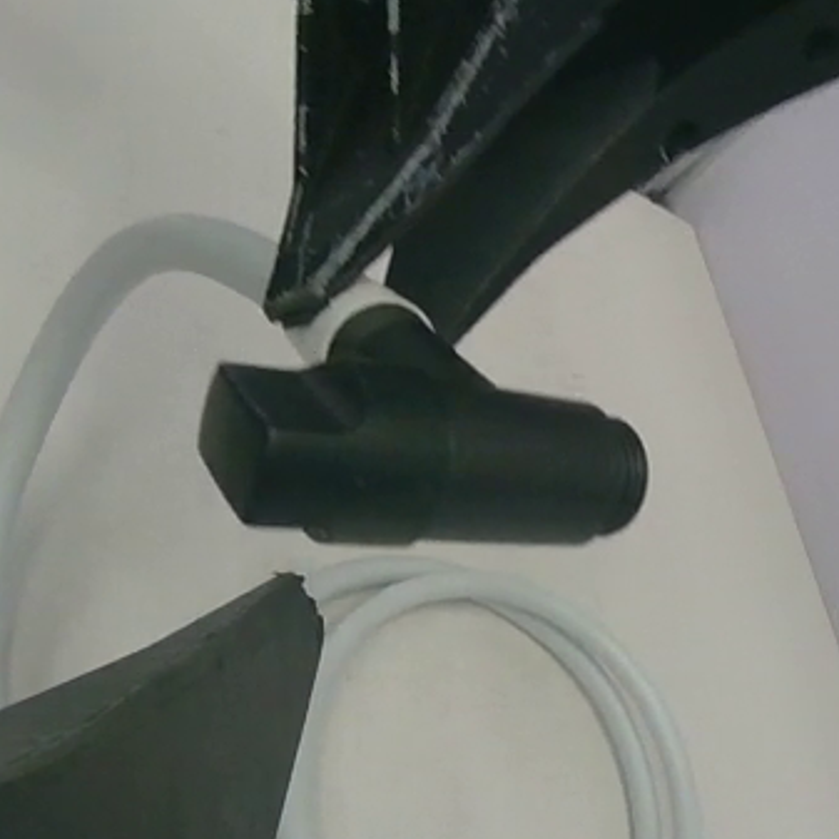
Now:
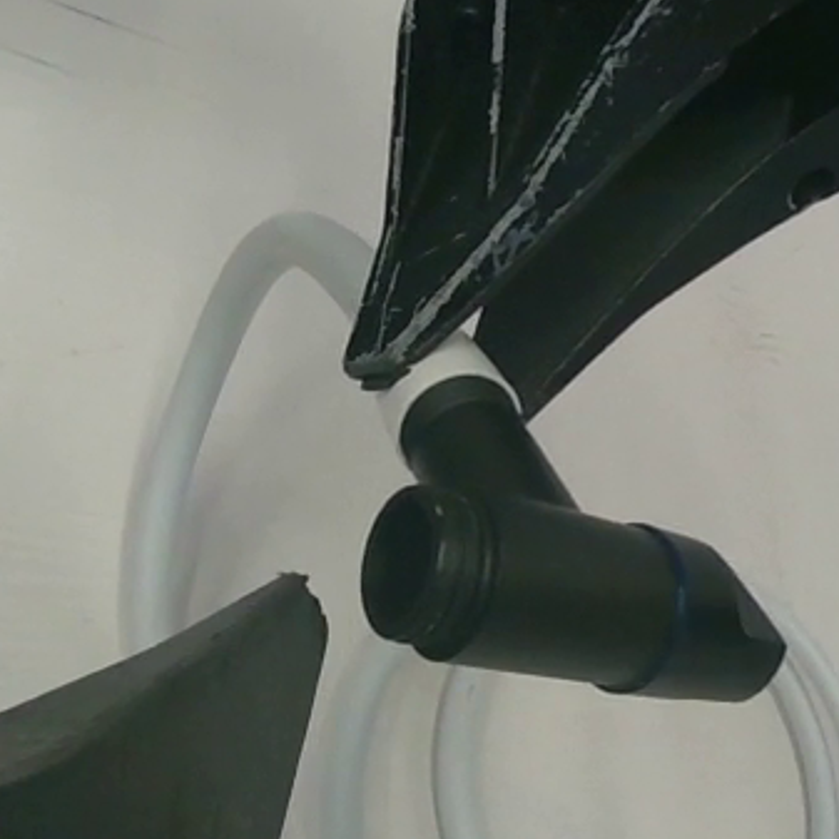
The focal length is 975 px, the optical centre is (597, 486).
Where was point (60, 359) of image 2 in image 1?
out of view
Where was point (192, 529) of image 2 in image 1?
[7, 561]
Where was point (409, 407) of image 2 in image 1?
moved
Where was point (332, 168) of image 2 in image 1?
[147, 200]
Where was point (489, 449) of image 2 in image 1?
moved
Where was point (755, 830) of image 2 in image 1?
out of view
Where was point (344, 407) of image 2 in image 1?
[166, 438]
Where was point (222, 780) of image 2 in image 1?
on the gripper
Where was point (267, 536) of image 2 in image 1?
[88, 568]
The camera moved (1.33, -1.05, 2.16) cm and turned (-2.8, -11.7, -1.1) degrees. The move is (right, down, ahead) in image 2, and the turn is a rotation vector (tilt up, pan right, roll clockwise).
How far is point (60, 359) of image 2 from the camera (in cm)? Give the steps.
In image 1: out of view, so can't triangulate
Estimated depth ~ 36.7 cm
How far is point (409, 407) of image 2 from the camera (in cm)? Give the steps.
In image 1: it moved, so can't triangulate
Estimated depth ~ 16.0 cm
